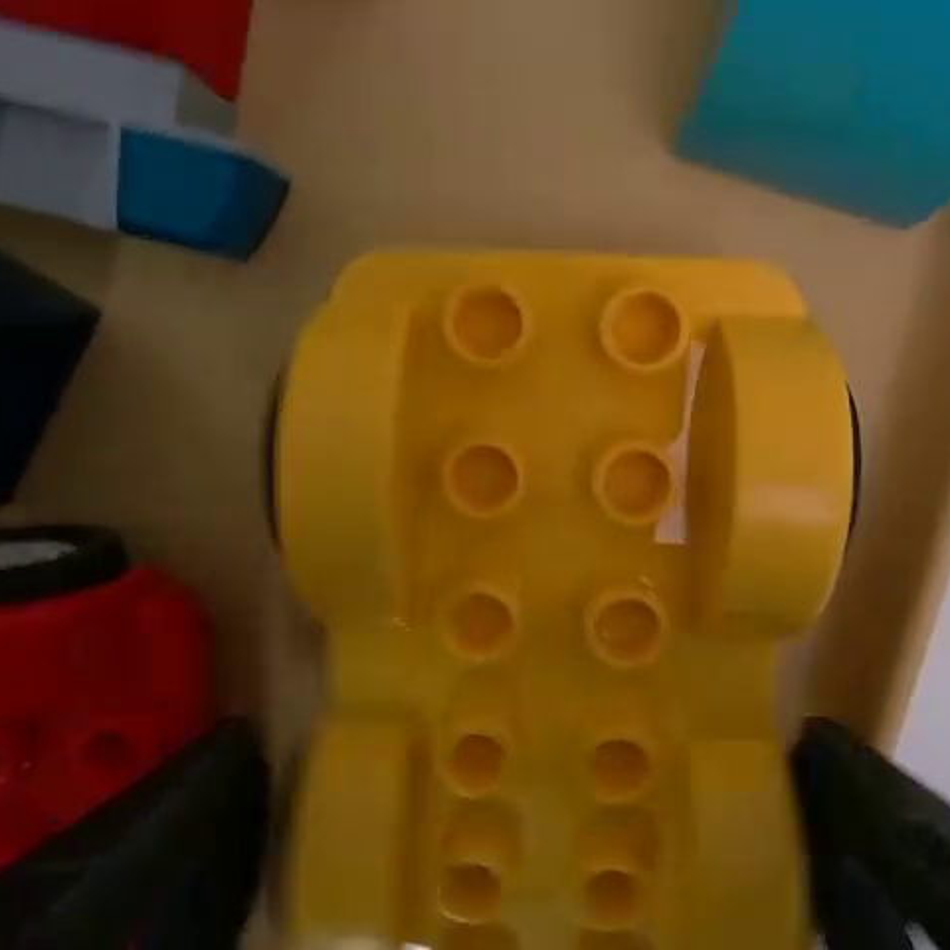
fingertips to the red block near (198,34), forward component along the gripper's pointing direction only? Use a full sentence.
Along where the gripper points, the separation between its tips and the red block near (198,34) is 3 cm.

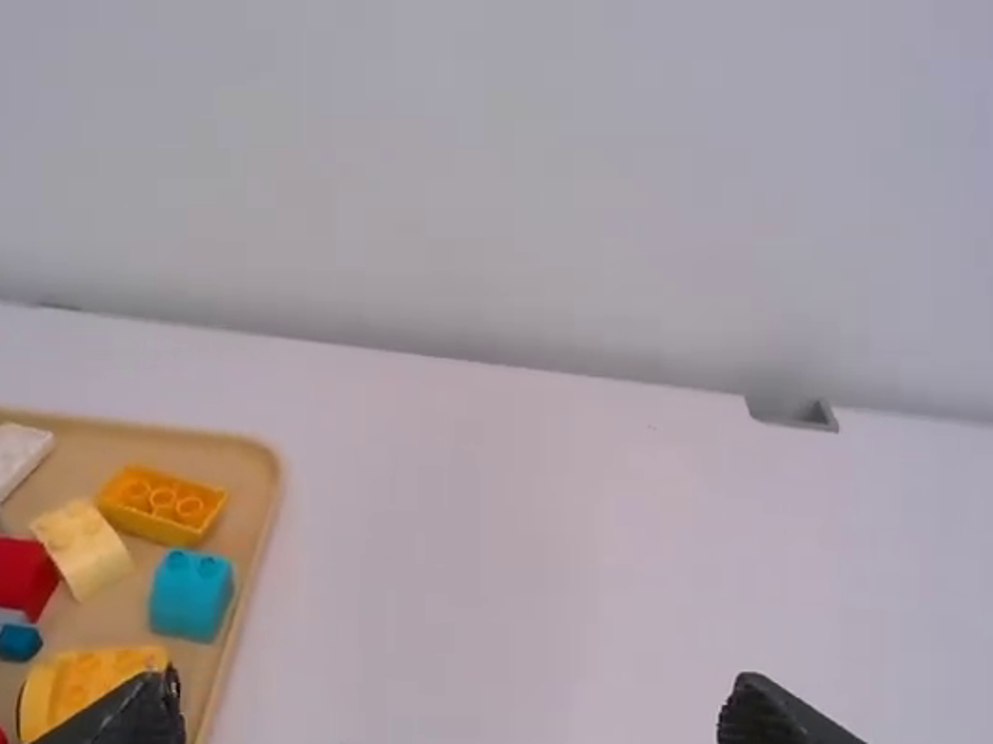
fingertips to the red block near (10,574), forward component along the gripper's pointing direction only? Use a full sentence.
Along where the gripper points, the separation between its tips and the red block near (10,574) is 21 cm.

